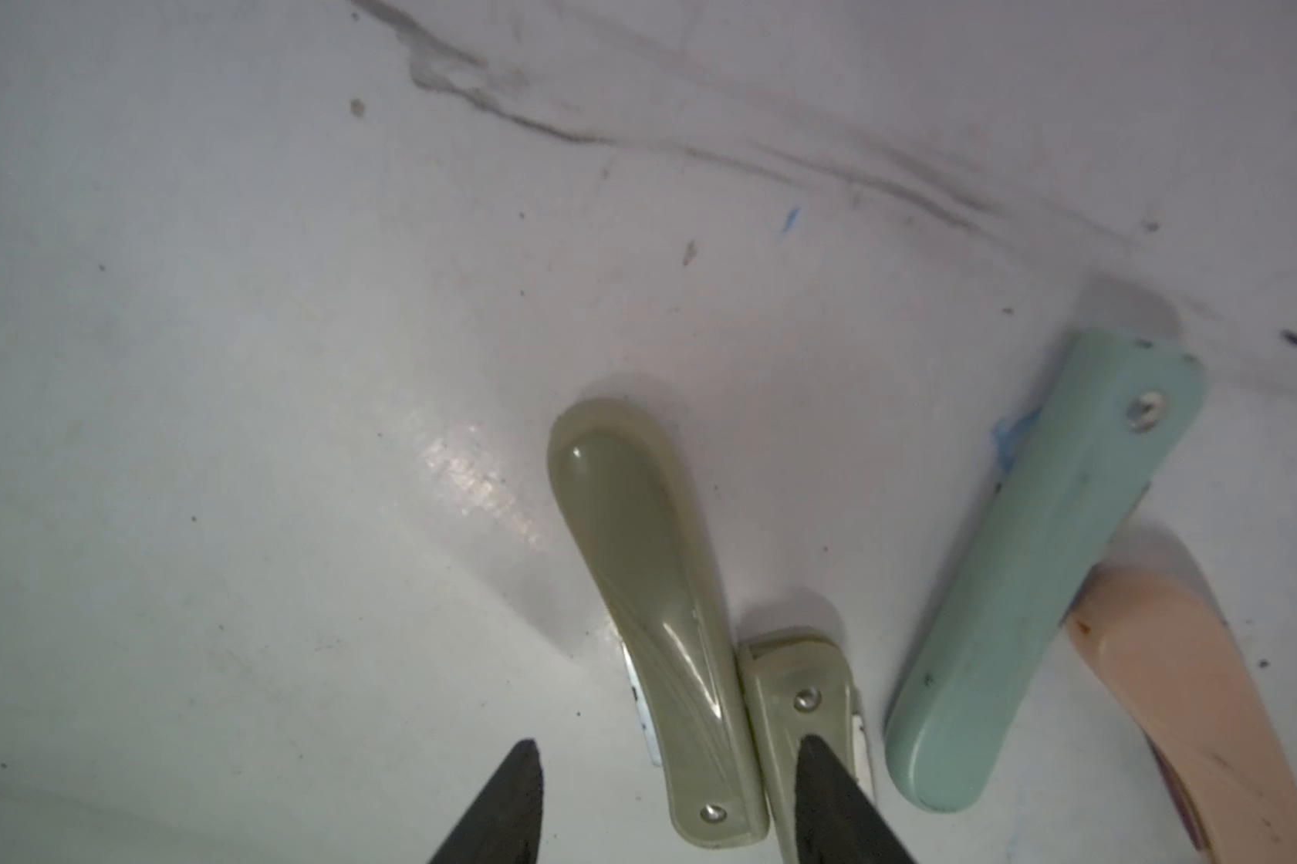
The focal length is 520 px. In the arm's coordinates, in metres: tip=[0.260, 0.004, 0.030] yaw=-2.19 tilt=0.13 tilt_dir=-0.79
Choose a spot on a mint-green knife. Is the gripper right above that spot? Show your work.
Mint-green knife: at (1124, 403)
Where the gripper would land: (645, 709)
Gap right in the picture ≈ 0.079 m
Gap up in the picture ≈ 0.059 m
Picture right, in the arm's axes = (cos(yaw), sin(yaw)) = (cos(-2.19), sin(-2.19)) = (-0.580, -0.814)
Picture up, in the arm's axes = (-sin(yaw), cos(yaw)) = (0.814, -0.580)
Move = gap right × picture right + gap up × picture up = 0.079 × (-0.580, -0.814) + 0.059 × (0.814, -0.580) = (0.002, -0.099) m
Goal = tip + move = (0.260, 0.004) + (0.002, -0.099) = (0.262, -0.095) m
Distance to move = √(0.002² + (-0.099)²) = 0.099 m
Lined up (within 0.02 m)? 0.099 ≥ 0.02, so no
